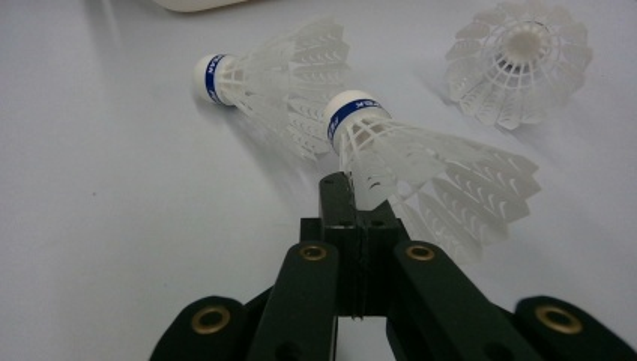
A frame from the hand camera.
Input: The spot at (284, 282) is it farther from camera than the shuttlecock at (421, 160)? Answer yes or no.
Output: no
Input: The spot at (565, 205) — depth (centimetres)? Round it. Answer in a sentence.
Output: From the lens, the spot at (565, 205) is about 16 centimetres away.
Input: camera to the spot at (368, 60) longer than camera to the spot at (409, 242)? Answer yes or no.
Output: yes
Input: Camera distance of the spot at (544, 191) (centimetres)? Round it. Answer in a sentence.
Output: The spot at (544, 191) sits 16 centimetres from the camera.
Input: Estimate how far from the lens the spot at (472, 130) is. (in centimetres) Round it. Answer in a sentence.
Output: The spot at (472, 130) appears at a camera distance of 18 centimetres.
